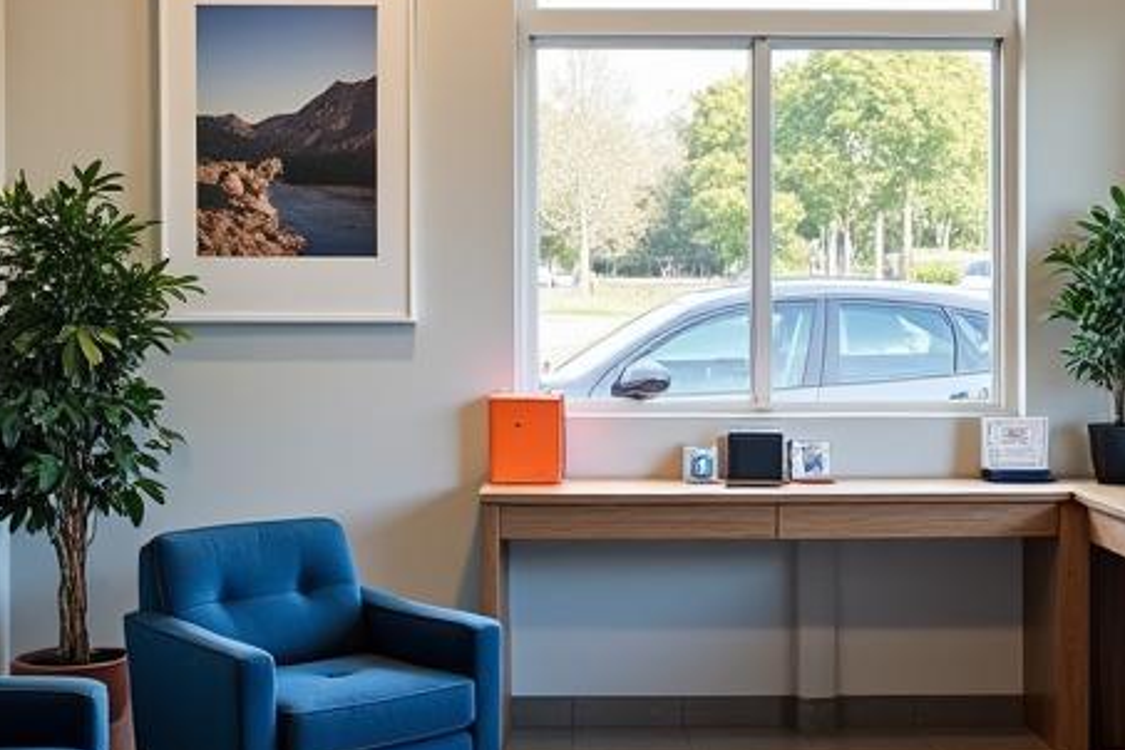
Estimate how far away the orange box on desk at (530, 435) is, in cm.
668.4
